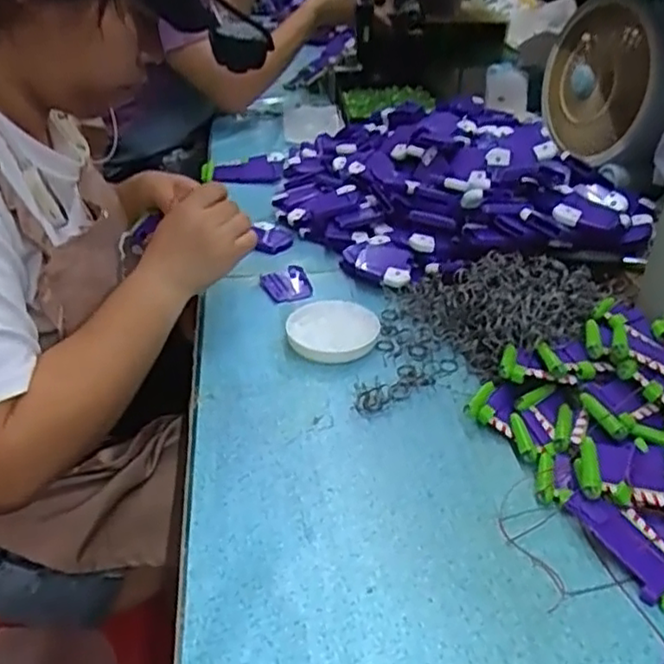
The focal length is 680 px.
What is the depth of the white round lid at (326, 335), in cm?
68.1
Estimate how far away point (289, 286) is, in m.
0.770
